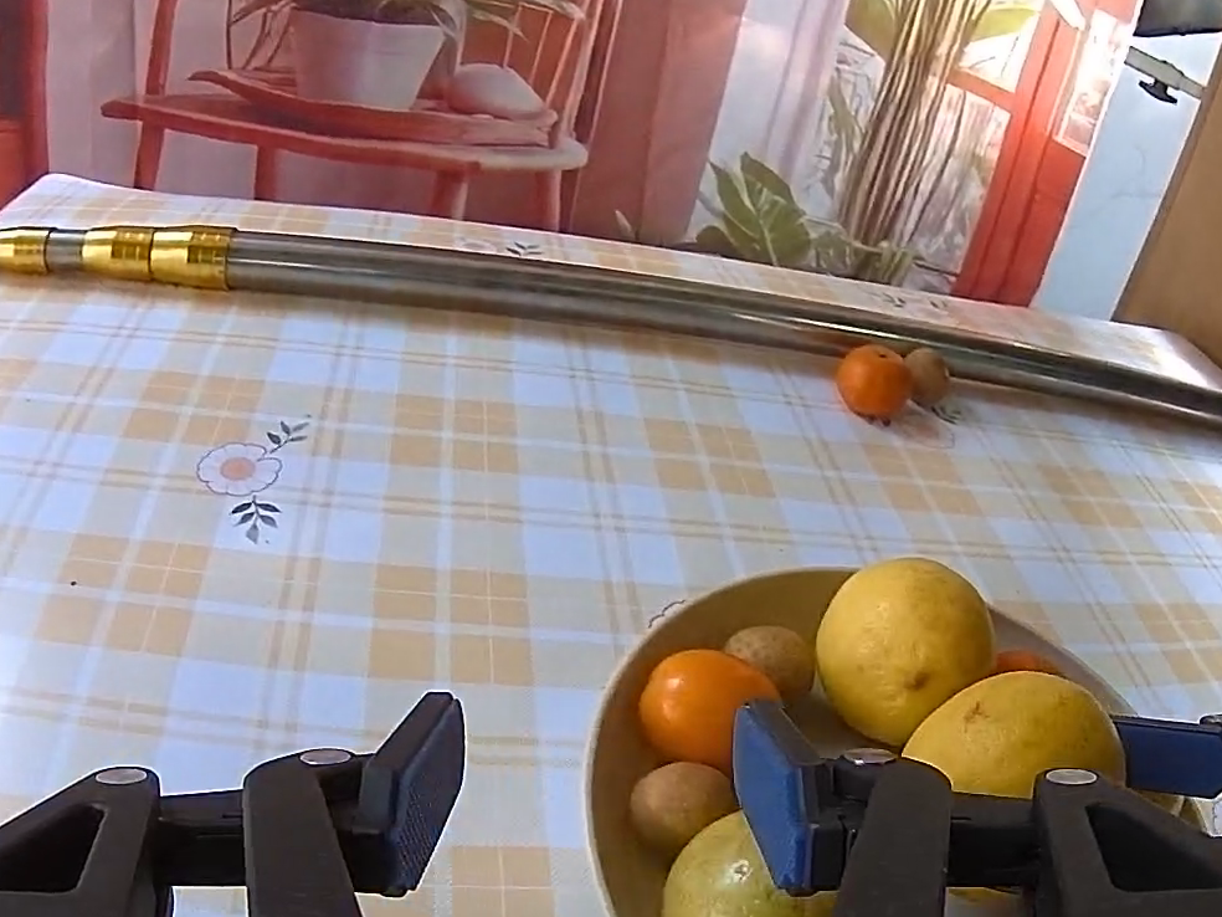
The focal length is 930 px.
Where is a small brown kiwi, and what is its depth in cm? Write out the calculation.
Location: (773, 650)
Edges: (745, 629), (812, 684)
Apparent span = sqrt((812 - 745)^2 + (684 - 629)^2) = 87 px
True span ≈ 2.6 cm
Distance from the camera = focal length * true span / apparent span = 930 * 2.6 / 87 = 27.8 cm
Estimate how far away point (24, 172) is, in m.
0.769
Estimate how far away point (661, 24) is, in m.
0.754
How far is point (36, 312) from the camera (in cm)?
37.9
